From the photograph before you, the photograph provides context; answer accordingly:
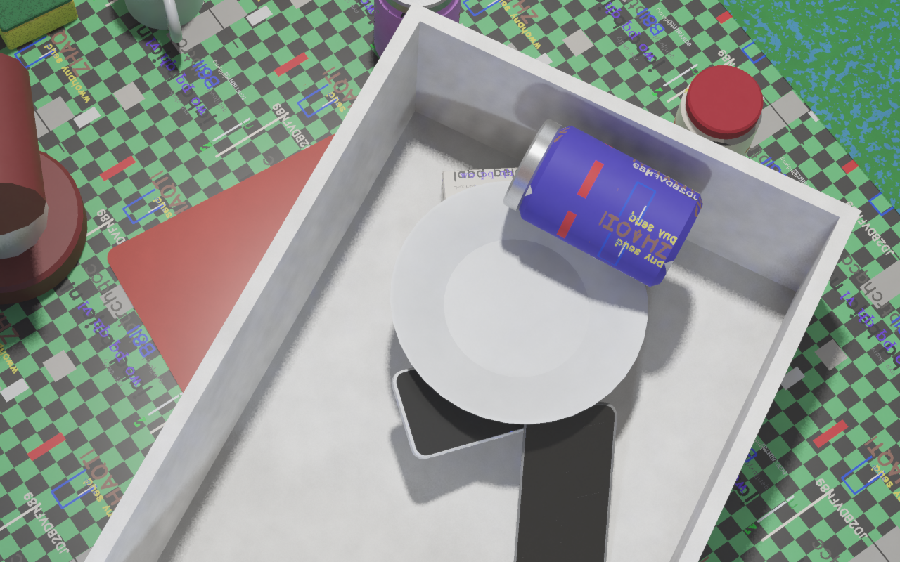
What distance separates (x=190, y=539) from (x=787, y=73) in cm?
118.5

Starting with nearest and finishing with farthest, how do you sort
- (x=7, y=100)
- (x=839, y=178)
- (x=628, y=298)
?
(x=7, y=100), (x=628, y=298), (x=839, y=178)

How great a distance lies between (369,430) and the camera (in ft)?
5.366

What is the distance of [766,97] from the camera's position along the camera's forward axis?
1769 mm

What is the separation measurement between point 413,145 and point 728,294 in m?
0.308

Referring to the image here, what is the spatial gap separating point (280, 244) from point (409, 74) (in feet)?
0.730

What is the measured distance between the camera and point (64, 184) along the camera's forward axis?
1672 millimetres

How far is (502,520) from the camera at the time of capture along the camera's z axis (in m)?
1.612

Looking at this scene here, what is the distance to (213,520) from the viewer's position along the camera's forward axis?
1.603 m

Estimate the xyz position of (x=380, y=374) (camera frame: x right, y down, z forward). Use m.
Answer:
(-0.059, 0.080, 1.654)

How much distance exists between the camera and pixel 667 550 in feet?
5.278

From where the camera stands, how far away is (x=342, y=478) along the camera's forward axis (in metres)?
1.620

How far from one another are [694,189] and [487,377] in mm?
235

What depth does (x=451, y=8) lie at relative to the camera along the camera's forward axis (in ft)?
5.472

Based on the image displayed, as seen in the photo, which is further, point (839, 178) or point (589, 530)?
point (839, 178)

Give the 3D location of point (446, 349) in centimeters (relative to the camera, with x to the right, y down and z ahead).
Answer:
(-0.3, 5.6, 158.3)

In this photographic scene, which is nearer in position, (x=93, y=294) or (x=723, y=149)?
(x=723, y=149)
